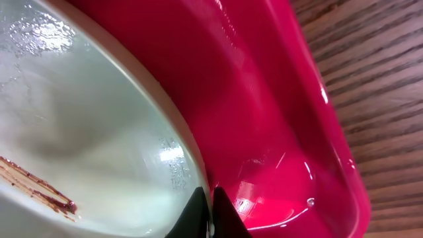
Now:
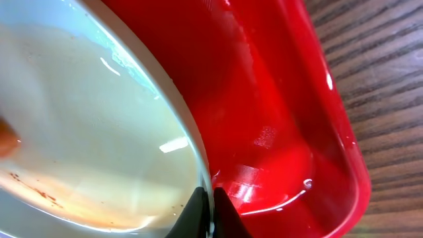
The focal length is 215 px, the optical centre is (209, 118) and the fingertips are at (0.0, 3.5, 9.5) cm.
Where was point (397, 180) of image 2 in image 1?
[396, 200]
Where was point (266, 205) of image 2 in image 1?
[270, 222]
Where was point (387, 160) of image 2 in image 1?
[386, 182]
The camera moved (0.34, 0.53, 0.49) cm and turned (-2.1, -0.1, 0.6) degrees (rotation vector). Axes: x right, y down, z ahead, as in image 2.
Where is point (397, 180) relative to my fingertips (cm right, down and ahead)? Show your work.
Match in image 1: (396, 200)
Lens distortion: small
With the camera's turn undone = (396, 200) rotated by (2.1, 0.1, -0.6) degrees = (395, 189)
Disparity in y = 189 - 180 = 9 px, too small to triangulate
Estimated depth ≈ 8.2 cm
Right of the camera = (x - centre x) · depth / focal length = (397 - 209) · 8.2 / 215 = 7.2 cm
Down from the camera = (y - centre y) · depth / focal length = (180 - 118) · 8.2 / 215 = 2.4 cm
From the fingertips = (right, down, depth) - fingertips = (7.2, 2.4, 8.2) - (0.0, 3.5, 9.5) = (7.2, -1.1, -1.3) cm
Between the fingers? no
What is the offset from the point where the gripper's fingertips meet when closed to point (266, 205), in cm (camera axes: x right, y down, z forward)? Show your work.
Match in image 1: (270, 222)
Lens distortion: small
With the camera's turn undone = (270, 222) rotated by (2.1, 0.1, -0.6) degrees = (270, 212)
Disparity in y = 212 - 205 = 7 px, too small to triangulate
Estimated depth ≈ 10.2 cm
Right of the camera = (x - centre x) · depth / focal length = (266 - 209) · 10.2 / 215 = 2.7 cm
Down from the camera = (y - centre y) · depth / focal length = (205 - 118) · 10.2 / 215 = 4.1 cm
From the fingertips = (right, down, depth) - fingertips = (2.7, 4.1, 10.2) - (0.0, 3.5, 9.5) = (2.7, 0.6, 0.7) cm
Between the fingers? maybe
